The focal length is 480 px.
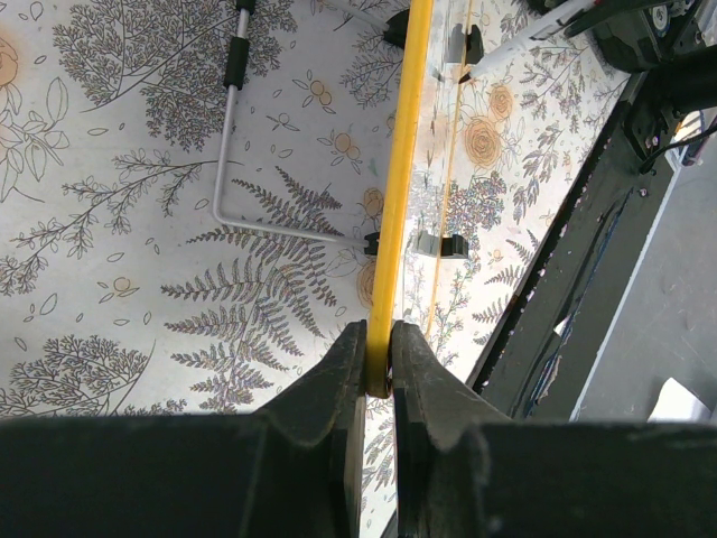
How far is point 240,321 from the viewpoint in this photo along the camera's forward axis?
28.7 cm

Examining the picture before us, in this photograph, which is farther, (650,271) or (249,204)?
(650,271)

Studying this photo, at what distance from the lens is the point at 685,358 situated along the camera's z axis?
57.0 centimetres

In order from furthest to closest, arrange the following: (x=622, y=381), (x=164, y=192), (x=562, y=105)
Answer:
(x=622, y=381)
(x=562, y=105)
(x=164, y=192)

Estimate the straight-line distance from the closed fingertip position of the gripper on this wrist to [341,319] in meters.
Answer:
0.174

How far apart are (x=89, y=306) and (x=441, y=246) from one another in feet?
0.697

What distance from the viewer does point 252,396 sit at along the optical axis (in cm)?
29.2

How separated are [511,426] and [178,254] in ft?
0.850

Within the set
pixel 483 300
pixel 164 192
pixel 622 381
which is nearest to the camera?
pixel 164 192

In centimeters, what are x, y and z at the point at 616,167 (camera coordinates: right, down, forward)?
(26.7, -10.5, 47.9)

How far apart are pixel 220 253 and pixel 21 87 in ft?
0.385

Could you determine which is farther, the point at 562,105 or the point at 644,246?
the point at 644,246

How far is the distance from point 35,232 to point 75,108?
0.063m

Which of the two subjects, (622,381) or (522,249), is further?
(622,381)

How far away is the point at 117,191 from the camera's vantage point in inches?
9.94

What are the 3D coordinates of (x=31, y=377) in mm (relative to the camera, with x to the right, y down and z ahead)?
(-154, 51, 237)

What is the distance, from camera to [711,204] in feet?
1.951

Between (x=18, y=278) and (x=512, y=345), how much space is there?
34.5cm

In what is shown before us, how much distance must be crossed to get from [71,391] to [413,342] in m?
0.202

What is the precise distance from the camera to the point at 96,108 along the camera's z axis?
24.7cm

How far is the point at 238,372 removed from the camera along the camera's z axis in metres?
0.287

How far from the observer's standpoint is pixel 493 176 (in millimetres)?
389

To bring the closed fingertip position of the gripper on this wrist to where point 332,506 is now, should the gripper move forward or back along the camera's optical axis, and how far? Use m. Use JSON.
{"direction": "back", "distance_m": 0.077}

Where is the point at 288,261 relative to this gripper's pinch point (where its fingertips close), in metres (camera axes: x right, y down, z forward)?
(-0.051, -0.025, 0.152)

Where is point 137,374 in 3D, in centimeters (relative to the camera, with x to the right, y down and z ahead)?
(-11.6, 5.6, 26.0)

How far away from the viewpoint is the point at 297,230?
302mm

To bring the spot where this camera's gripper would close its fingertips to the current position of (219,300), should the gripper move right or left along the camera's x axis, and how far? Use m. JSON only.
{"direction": "left", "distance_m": 0.087}
